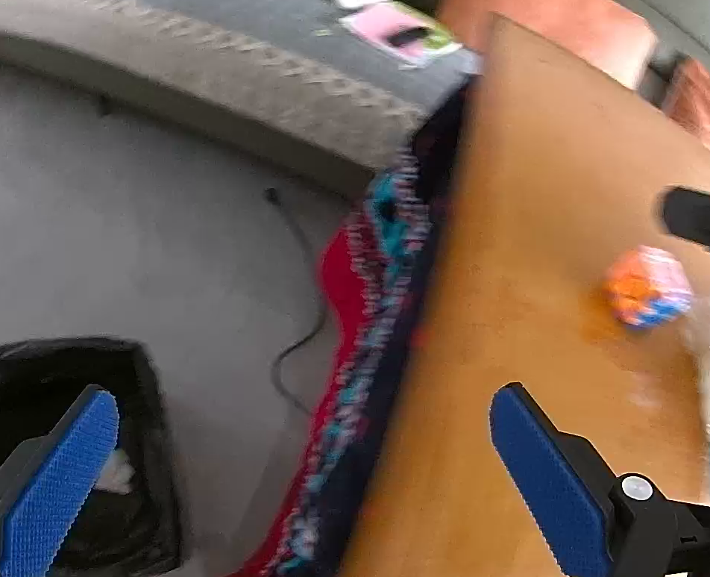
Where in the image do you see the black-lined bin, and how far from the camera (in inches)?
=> (5, 407), 24 inches
